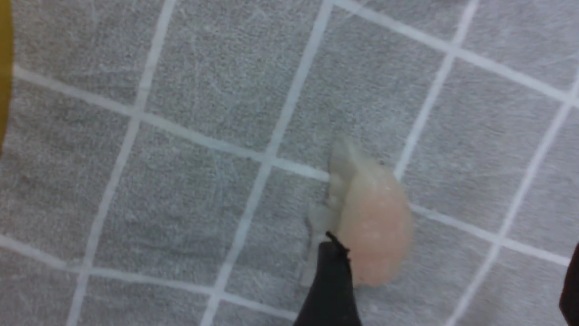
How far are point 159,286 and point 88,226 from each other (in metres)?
0.030

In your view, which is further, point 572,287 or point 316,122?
point 316,122

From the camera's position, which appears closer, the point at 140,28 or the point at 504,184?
the point at 140,28

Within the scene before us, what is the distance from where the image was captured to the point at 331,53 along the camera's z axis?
0.468ft

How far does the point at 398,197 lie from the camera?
153 millimetres

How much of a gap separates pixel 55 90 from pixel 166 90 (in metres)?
0.032

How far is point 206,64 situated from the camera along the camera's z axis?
0.139 m

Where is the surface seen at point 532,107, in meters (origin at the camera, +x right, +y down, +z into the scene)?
(0.081, -0.018, 0.154)

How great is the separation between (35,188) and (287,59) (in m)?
0.087

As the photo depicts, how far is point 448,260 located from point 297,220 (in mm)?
56

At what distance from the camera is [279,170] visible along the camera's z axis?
148mm

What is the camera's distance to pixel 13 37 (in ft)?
0.431

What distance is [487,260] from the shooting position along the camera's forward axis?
0.164 meters

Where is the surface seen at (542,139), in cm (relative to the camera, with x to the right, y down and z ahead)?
(8.6, -0.8, 15.7)

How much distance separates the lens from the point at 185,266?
15.1 centimetres

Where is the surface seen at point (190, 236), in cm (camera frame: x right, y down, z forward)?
(-3.2, 2.4, 14.9)

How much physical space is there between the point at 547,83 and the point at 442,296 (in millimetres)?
82

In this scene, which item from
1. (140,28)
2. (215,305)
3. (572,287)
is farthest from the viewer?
(215,305)

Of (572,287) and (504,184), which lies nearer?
(572,287)

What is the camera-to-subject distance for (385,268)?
0.157 m

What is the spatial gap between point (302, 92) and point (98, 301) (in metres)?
0.095

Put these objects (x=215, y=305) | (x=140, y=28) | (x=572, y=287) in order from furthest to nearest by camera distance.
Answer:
(x=215, y=305) > (x=140, y=28) > (x=572, y=287)

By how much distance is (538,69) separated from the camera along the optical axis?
0.497 feet
